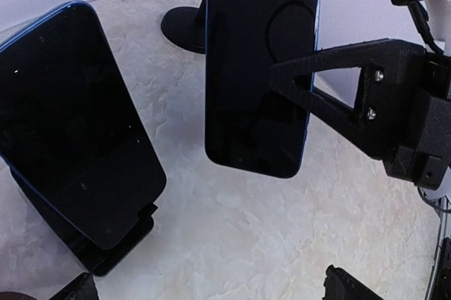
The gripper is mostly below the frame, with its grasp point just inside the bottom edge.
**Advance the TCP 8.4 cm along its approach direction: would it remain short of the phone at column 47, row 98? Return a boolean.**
False

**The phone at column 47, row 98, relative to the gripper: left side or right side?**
left

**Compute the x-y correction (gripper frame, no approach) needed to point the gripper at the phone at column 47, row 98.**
Left 7.0 cm, up 6.5 cm

